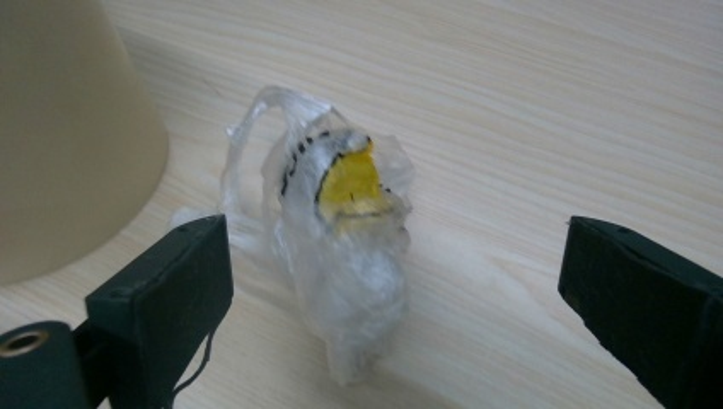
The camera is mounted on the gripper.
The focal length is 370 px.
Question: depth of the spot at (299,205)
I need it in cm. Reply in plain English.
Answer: The distance between the lens and the spot at (299,205) is 13.1 cm.

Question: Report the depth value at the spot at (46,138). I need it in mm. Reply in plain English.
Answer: The camera sees the spot at (46,138) at a depth of 133 mm.

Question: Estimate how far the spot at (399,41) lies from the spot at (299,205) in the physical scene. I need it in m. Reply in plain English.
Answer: The vector from the spot at (299,205) to the spot at (399,41) has a length of 0.190 m.

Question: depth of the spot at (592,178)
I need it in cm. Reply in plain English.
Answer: The distance from the camera to the spot at (592,178) is 21.3 cm.

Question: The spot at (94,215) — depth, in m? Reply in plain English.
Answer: The distance from the camera to the spot at (94,215) is 0.167 m.

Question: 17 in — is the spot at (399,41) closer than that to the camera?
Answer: Yes.

